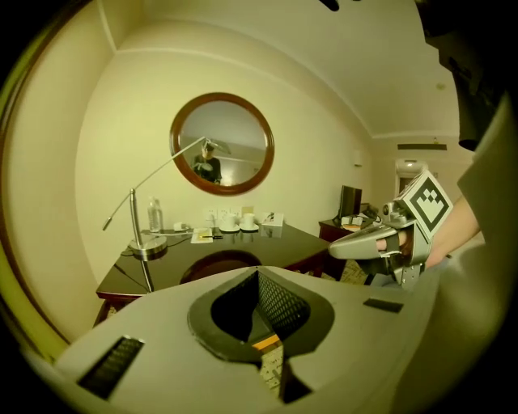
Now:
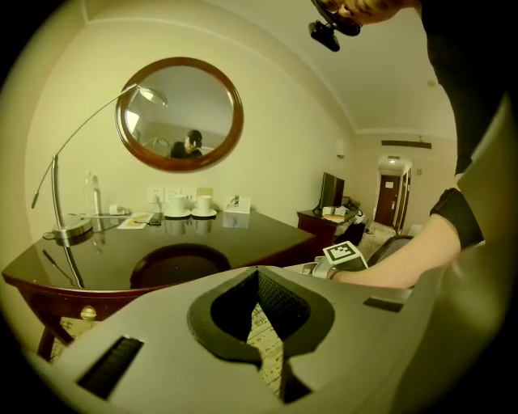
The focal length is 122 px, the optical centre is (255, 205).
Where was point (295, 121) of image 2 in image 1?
[315, 141]
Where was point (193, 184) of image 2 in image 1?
[238, 204]
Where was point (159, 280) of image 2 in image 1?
hidden
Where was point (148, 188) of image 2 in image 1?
[205, 209]
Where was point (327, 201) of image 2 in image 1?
[346, 211]
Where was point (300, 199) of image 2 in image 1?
[322, 210]
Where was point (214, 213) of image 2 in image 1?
[257, 227]
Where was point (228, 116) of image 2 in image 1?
[263, 146]
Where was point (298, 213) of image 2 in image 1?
[319, 222]
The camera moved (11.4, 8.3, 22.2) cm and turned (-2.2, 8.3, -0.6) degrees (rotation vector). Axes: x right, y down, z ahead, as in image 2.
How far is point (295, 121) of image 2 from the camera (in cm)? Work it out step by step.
In image 1: (315, 141)
Lens distortion: too large to triangulate
Depth by eye ~ 108.9 cm
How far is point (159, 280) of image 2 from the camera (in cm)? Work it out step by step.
In image 1: hidden, so can't triangulate
Depth by eye ~ 19.2 cm
